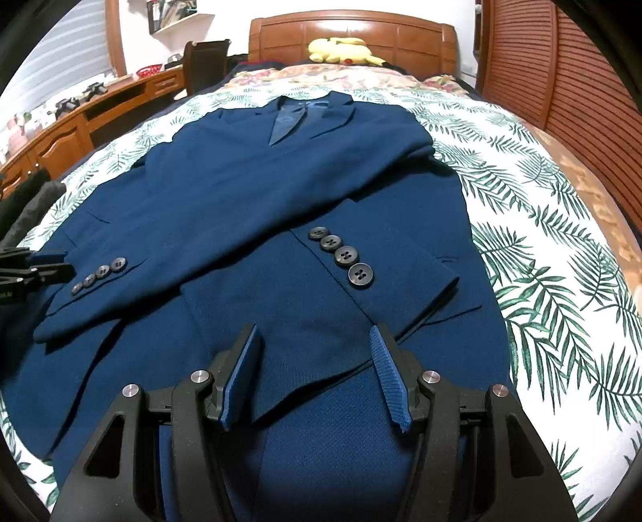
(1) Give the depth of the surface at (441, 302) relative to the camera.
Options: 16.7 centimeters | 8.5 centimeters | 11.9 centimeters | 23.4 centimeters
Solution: 11.9 centimeters
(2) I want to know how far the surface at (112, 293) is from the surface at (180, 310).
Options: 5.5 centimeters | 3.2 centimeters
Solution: 5.5 centimeters
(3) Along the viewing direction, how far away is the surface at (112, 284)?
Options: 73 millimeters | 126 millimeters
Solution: 126 millimeters
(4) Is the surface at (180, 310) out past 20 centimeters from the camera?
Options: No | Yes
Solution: No
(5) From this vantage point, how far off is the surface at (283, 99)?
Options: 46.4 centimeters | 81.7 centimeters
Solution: 46.4 centimeters
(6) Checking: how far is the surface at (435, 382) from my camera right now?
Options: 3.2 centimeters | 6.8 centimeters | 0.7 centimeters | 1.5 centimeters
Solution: 6.8 centimeters
